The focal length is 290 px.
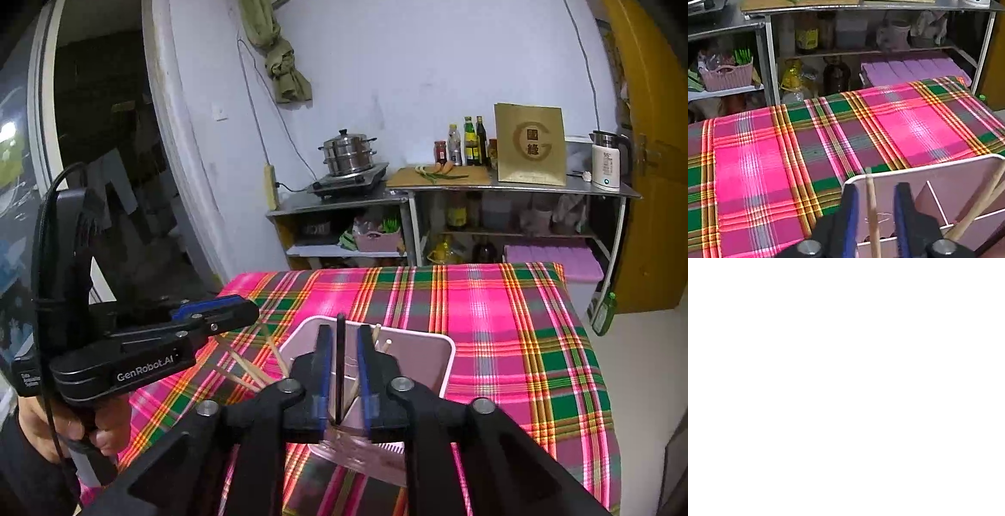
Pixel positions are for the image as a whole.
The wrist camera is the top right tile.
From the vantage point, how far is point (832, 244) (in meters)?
0.085

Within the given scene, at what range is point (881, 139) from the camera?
1.483 ft

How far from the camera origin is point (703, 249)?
293mm

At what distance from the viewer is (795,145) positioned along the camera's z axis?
437 millimetres

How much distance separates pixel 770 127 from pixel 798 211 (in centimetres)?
17.6

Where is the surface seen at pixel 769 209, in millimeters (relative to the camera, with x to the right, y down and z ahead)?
(-100, 103, 345)

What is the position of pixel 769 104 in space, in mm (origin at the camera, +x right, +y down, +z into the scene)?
(-325, -101, 1166)

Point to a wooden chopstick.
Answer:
[872, 217]

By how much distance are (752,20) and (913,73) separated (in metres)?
0.811

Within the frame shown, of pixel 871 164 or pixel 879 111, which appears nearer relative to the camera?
pixel 871 164

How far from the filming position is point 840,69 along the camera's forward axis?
1521 mm

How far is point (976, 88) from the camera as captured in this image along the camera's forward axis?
5.016ft

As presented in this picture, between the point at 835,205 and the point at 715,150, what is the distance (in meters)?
0.216

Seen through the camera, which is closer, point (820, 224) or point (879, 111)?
point (820, 224)

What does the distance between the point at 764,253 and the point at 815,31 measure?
1.198m

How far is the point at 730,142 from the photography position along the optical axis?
1.434 ft

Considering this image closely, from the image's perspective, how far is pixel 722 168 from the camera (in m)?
0.395

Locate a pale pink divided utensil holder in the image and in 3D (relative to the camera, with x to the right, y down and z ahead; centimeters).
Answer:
(975, 170), at (11.3, 3.8, 23.2)

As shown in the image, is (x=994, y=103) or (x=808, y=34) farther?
(x=994, y=103)
